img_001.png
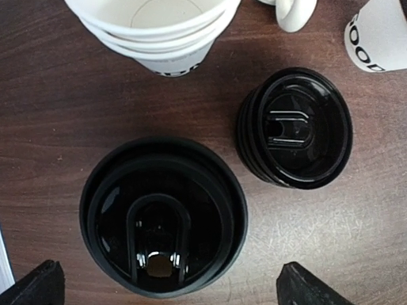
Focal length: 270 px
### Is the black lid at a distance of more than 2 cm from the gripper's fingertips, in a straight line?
yes

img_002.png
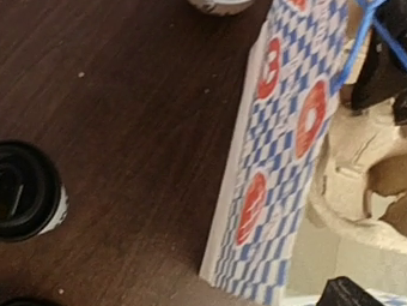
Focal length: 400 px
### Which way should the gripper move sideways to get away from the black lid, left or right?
right

